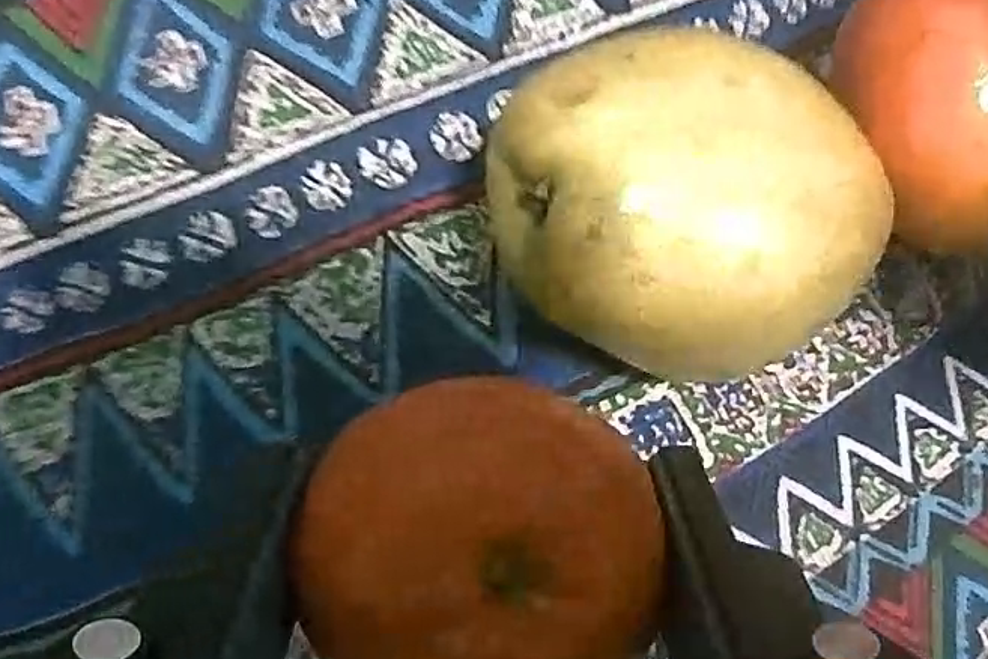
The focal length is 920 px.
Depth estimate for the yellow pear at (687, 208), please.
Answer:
About 14.0 centimetres
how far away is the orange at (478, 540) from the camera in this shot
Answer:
About 9.0 centimetres
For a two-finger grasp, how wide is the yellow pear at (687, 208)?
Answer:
About 6.9 centimetres
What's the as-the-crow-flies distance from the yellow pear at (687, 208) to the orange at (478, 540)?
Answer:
About 6.9 centimetres
